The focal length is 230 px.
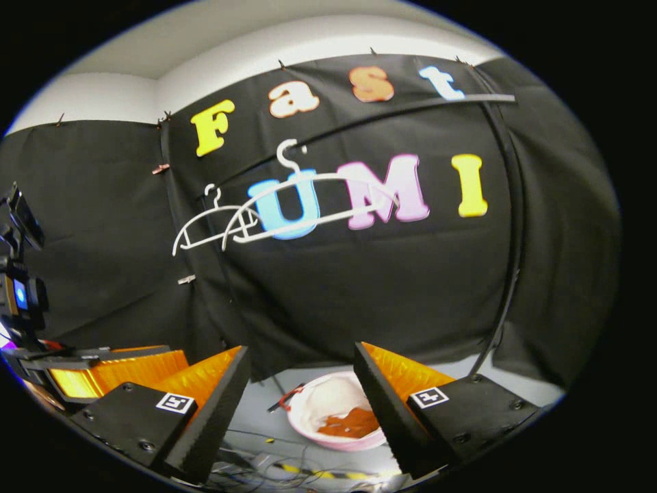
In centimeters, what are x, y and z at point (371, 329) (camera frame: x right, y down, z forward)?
(23.4, 48.4, 104.9)

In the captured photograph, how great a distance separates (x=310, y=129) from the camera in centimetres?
80.6

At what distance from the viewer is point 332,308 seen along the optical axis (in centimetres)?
103.5

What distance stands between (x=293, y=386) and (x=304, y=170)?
1.408 metres

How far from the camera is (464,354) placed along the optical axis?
1.053 m

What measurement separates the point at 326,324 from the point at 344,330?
10.7 centimetres

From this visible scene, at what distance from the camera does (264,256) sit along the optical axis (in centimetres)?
98.3

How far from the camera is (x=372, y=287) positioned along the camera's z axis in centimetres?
97.0

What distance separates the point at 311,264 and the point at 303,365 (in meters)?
0.908

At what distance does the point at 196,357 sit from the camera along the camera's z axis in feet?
3.117

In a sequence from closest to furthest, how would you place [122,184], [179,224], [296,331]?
1. [122,184]
2. [179,224]
3. [296,331]

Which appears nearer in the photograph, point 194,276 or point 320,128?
point 320,128

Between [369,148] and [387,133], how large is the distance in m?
0.114

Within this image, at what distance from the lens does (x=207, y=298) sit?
3.473 feet

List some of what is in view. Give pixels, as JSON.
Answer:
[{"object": "hamper", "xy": [330, 411]}]

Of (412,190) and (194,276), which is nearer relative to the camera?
(412,190)

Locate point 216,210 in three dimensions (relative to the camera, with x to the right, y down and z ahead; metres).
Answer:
(-0.517, -0.196, 0.912)

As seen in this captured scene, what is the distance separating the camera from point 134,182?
2.253 feet
